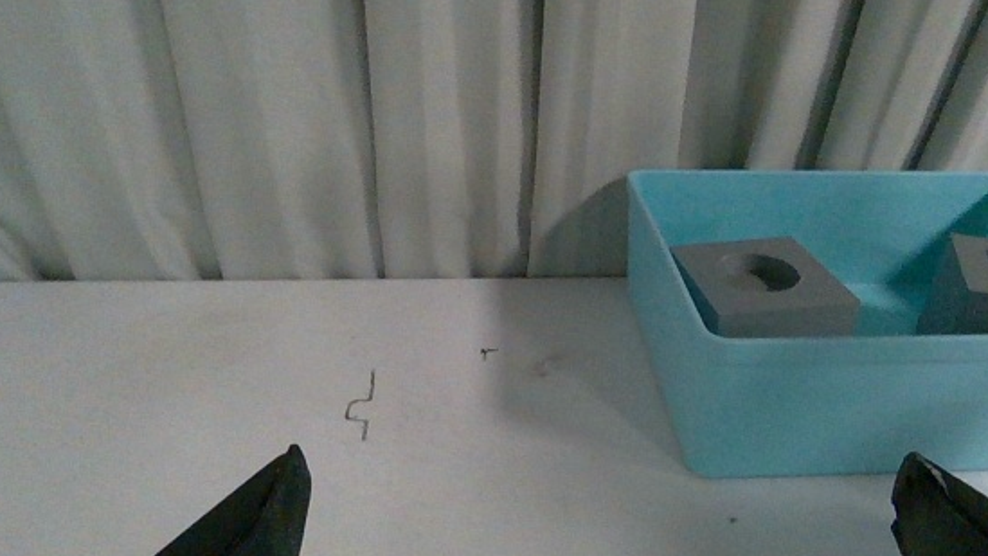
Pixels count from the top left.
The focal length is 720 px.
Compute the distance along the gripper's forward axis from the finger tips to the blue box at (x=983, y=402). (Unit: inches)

Approximately 9.1 in.

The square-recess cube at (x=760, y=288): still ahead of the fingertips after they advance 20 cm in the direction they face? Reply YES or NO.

YES

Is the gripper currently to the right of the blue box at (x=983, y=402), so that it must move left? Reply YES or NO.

NO

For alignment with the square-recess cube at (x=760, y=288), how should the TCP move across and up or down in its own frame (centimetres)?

Move the gripper 14.4 cm to the right and 14.8 cm down.

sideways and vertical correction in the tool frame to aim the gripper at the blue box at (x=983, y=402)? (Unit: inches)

To center the blue box at (x=983, y=402) on the tool axis, the gripper moves 9.6 in to the right and 6.6 in down.

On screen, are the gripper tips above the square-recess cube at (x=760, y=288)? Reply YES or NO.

NO.

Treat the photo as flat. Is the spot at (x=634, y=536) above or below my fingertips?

In the photo, the spot at (x=634, y=536) is below the fingertips.

